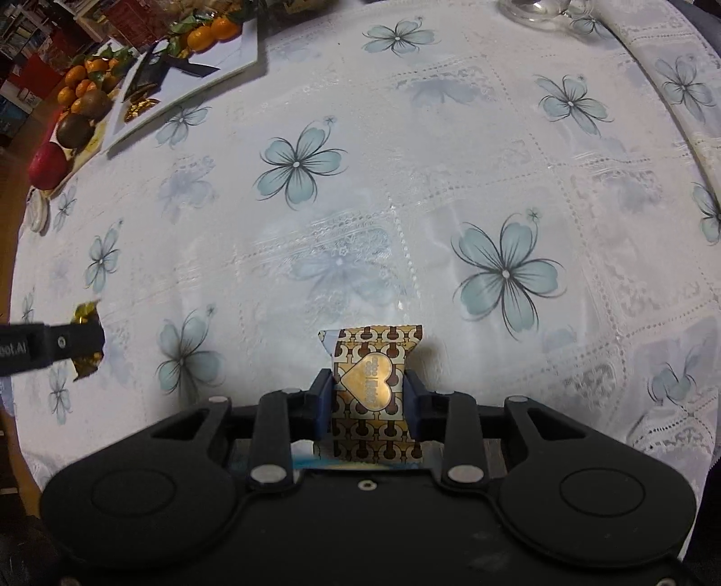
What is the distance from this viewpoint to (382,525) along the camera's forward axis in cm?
4.5

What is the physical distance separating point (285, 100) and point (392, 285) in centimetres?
21.0

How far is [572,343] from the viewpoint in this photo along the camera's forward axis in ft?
0.632

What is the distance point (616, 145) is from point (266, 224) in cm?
30.4

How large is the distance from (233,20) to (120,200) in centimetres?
26.7

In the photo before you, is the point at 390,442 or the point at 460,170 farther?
the point at 460,170

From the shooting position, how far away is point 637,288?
179mm

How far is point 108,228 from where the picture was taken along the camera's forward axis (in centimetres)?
29.4

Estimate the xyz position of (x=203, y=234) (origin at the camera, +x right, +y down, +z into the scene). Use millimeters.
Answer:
(-142, -53, 260)

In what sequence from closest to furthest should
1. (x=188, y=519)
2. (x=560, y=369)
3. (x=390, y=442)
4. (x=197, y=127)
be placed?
(x=188, y=519) → (x=390, y=442) → (x=560, y=369) → (x=197, y=127)

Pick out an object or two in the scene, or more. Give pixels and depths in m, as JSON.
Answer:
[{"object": "brown-and-gold patterned candy", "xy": [376, 392], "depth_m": 0.135}]

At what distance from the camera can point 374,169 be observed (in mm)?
242

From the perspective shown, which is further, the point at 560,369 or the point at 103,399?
the point at 103,399

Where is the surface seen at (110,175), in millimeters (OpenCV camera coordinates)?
(-331, -154, 314)

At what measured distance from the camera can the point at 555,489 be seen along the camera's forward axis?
0.155 feet

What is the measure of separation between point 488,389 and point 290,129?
26.1 centimetres

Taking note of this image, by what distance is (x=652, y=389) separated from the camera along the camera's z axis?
6.56 inches

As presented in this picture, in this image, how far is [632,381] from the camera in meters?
0.166
